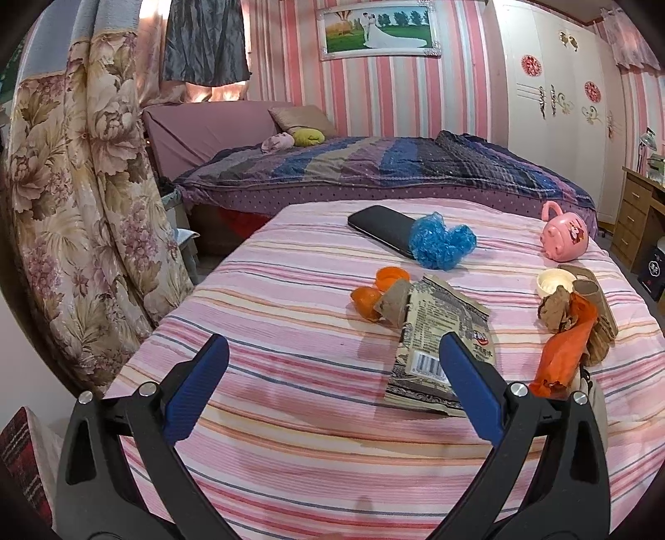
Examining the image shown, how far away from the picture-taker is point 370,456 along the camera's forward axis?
0.437 feet

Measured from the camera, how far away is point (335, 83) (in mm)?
2388

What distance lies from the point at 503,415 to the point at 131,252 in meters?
0.499

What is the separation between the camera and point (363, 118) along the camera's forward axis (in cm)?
252.2

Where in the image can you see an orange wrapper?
[565,353]

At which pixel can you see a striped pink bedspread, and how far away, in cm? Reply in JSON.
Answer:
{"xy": [291, 332], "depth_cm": 24.1}

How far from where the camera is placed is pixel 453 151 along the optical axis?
1.214 m

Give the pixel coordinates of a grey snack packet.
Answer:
(440, 332)

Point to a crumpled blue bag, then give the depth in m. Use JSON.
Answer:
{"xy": [440, 240], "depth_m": 0.302}

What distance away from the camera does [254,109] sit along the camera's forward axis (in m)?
1.995

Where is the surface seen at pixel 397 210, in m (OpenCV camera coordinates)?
(0.121, -0.100, 0.462)

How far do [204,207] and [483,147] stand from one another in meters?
1.977

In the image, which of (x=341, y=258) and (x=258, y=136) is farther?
(x=258, y=136)

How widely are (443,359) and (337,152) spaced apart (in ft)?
4.152

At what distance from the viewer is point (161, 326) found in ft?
0.820

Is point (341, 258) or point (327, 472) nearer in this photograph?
point (327, 472)

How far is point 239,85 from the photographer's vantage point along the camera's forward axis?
1.730 m

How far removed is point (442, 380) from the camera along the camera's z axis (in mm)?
156

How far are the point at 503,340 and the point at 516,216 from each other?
1.094 ft

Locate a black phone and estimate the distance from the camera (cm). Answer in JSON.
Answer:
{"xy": [382, 228], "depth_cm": 40.0}

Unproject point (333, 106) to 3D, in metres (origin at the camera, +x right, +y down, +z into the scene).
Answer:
(0.017, -1.802, 2.543)

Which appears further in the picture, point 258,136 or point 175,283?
point 258,136
